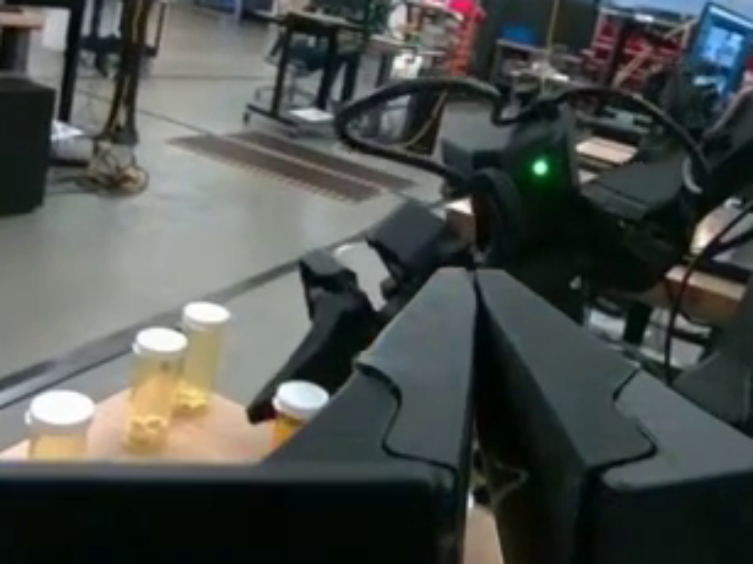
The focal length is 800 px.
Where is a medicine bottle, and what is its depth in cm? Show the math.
Location: (202, 322)
Endpoints: (198, 411), (207, 301)
Size in pixels = sqrt((207 - 198)^2 + (411 - 301)^2) = 110 px
Actual size: about 6.7 cm
Depth = focal length * actual size / size in pixels = 800 * 6.7 / 110 = 48.7 cm
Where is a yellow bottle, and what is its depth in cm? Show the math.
Location: (60, 413)
Endpoints: (28, 425), (89, 425)
Size in pixels = 89 - 28 = 61 px
Actual size: about 2.4 cm
Depth = focal length * actual size / size in pixels = 800 * 2.4 / 61 = 31.5 cm
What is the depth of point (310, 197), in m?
4.426
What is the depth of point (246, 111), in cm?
582.8
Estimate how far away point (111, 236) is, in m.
3.290
